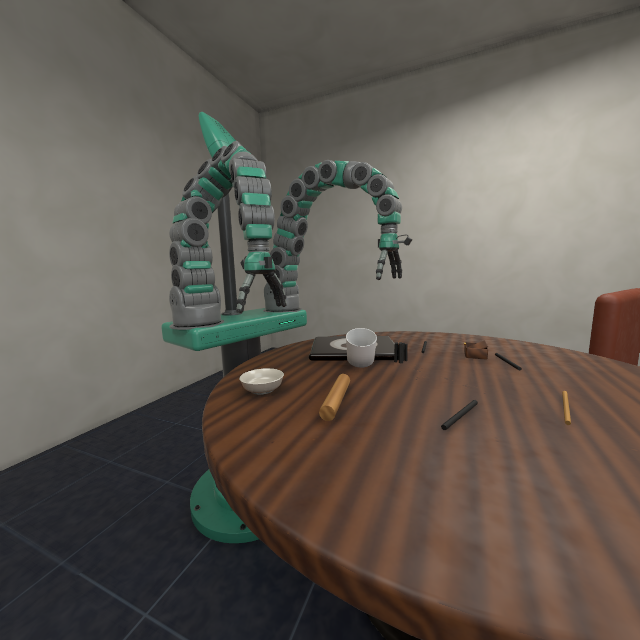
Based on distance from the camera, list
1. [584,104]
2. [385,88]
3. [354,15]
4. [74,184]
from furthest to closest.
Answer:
1. [385,88]
2. [584,104]
3. [354,15]
4. [74,184]

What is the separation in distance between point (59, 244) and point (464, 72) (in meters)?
3.648

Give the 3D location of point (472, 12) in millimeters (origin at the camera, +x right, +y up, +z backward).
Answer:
(1190, 2400, -2279)

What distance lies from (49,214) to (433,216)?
313.9 cm

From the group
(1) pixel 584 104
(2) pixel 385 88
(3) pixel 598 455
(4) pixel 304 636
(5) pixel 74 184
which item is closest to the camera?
(3) pixel 598 455

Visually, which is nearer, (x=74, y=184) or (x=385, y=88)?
(x=74, y=184)

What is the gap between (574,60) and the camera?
2.455 metres

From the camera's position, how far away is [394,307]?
337.0cm

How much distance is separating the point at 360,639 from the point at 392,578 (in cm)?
83.1

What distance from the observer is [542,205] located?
2.694 meters

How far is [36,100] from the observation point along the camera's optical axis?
5.541 ft

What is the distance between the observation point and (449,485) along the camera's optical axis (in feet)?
1.430

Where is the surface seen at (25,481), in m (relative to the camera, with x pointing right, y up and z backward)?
(-1.537, -0.843, -1.524)

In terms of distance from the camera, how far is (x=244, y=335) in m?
1.115

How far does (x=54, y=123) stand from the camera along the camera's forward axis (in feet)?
5.806

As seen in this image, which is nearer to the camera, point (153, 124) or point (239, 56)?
point (153, 124)

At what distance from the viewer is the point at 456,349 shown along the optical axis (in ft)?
3.800

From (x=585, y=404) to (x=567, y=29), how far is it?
3.482 metres

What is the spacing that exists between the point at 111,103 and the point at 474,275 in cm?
337.5

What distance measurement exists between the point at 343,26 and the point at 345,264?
2066 millimetres

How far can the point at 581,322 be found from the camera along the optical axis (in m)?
2.721

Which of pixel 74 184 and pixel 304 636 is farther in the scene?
pixel 74 184

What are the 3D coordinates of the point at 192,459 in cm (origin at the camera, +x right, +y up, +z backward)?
(-72.8, -79.7, -166.8)
